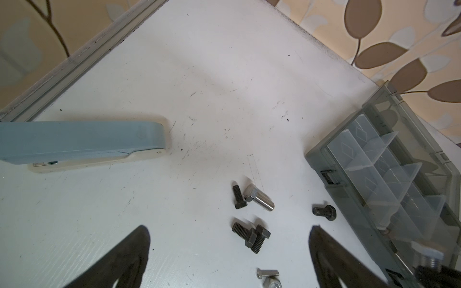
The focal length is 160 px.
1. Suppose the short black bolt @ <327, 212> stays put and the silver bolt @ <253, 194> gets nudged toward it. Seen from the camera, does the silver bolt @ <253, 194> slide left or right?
right
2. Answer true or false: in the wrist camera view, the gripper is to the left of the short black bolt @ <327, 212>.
true
